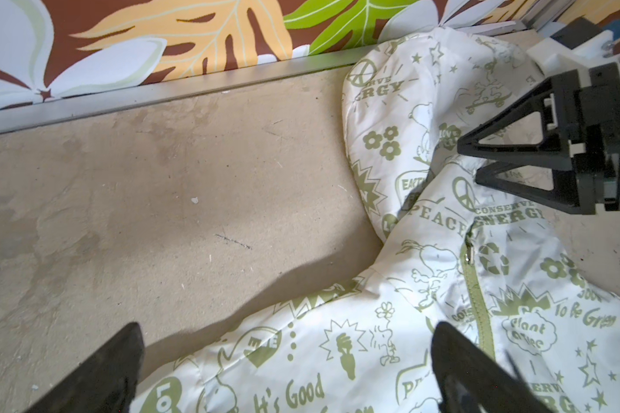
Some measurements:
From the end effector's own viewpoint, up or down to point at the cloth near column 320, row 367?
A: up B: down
B: down
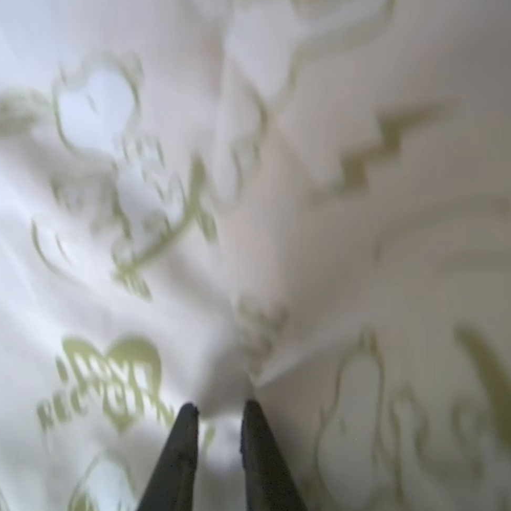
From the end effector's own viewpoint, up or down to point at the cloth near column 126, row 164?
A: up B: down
A: up
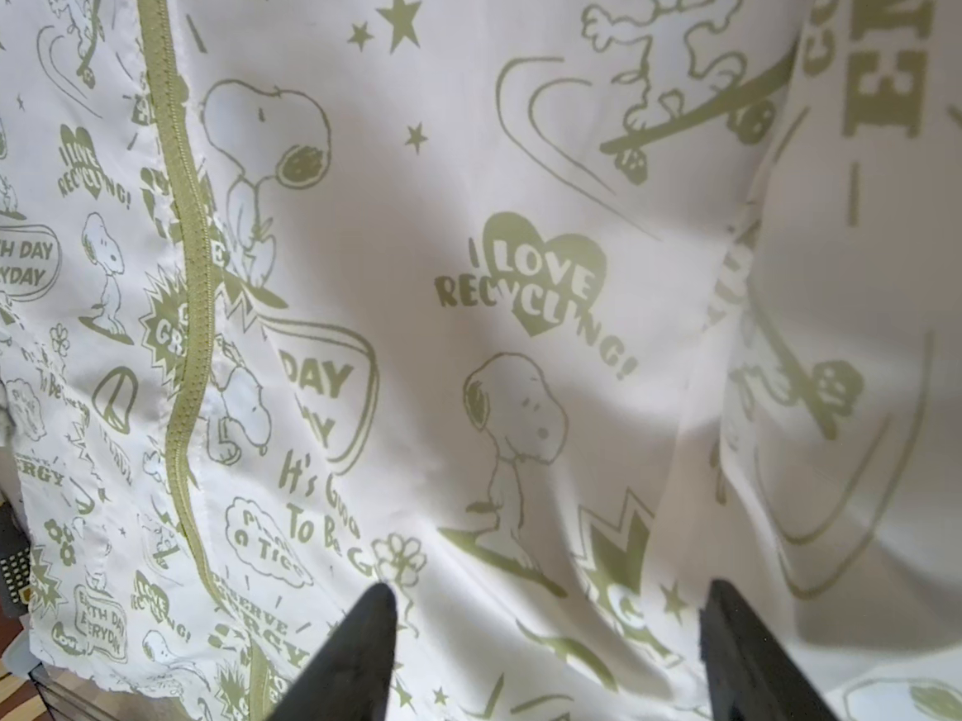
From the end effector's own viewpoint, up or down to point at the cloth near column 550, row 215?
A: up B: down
A: up
